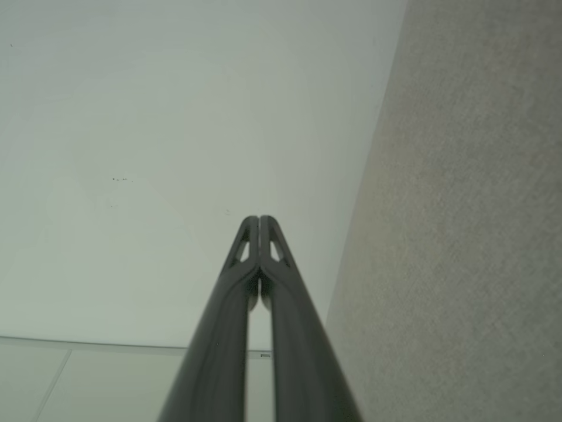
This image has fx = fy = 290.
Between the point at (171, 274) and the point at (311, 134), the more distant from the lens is the point at (171, 274).
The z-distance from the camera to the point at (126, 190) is 58.4 centimetres.
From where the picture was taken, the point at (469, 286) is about 19.1 centimetres away.
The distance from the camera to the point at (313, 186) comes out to 60.7 centimetres.
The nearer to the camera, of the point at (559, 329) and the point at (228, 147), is the point at (559, 329).
